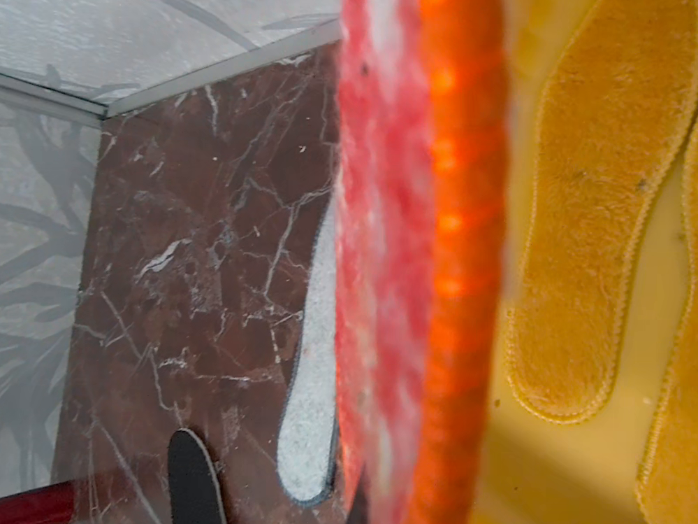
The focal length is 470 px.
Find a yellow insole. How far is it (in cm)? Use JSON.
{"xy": [623, 86], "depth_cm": 25.5}
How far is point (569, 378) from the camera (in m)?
0.25
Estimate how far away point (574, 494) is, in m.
0.25
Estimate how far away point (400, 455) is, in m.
0.06
